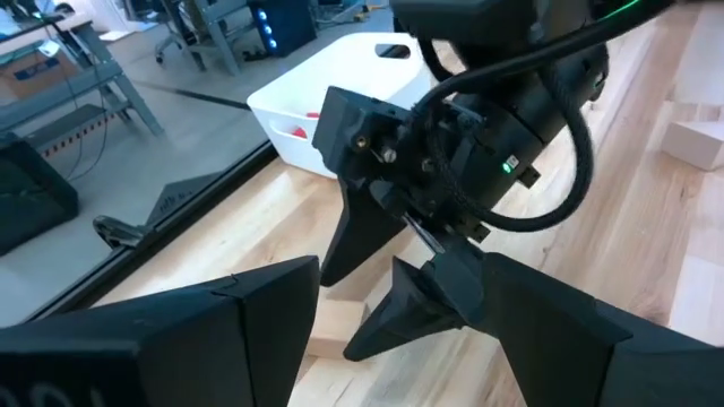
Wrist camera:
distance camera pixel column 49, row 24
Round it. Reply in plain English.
The range from the camera to pixel column 49, row 24 is 225 centimeters.
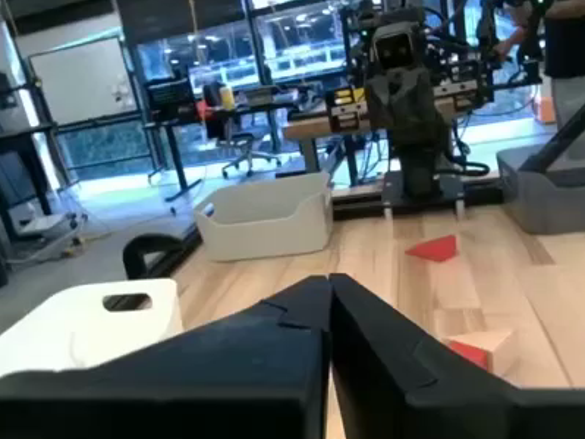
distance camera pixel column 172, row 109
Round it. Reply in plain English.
The range from the camera to pixel column 172, row 109 is 436 centimeters.
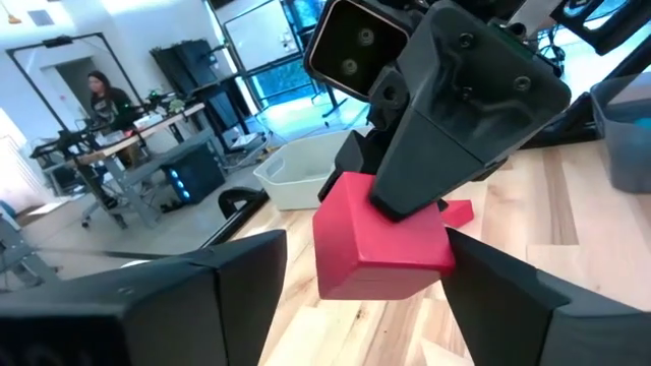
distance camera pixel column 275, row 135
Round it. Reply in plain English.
The range from the camera to pixel column 275, row 135 is 432 centimeters.
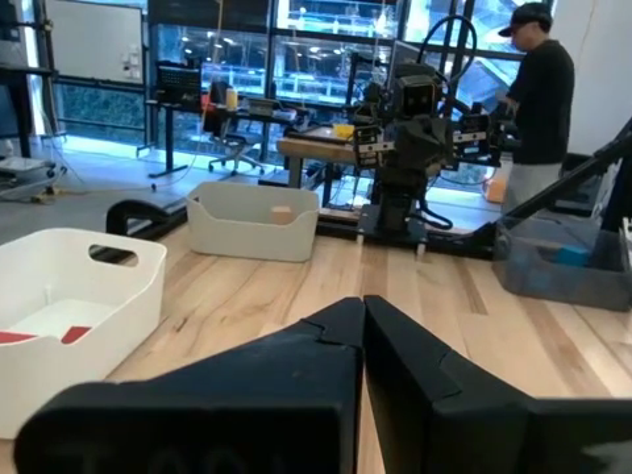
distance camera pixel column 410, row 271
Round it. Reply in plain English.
The range from the camera to pixel column 410, row 271 is 65 centimeters.
